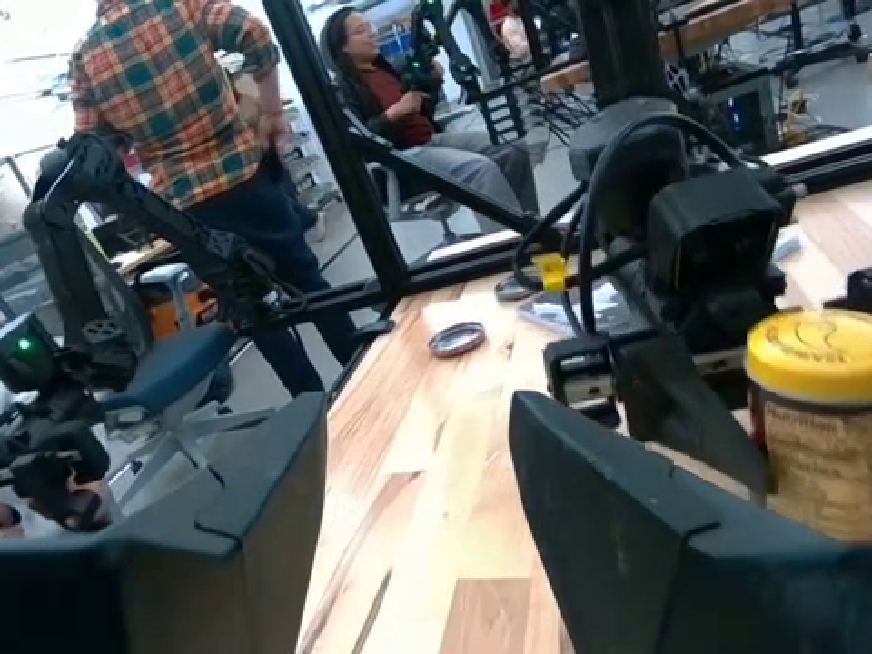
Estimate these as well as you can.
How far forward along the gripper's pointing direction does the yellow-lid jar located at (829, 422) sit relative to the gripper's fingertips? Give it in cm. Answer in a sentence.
The forward distance from the fingertips along the gripper's axis to the yellow-lid jar located at (829, 422) is 8.1 centimetres.
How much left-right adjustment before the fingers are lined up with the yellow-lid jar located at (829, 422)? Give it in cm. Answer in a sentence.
The lateral move that lines the hand up with the yellow-lid jar located at (829, 422) is 14.9 centimetres right.
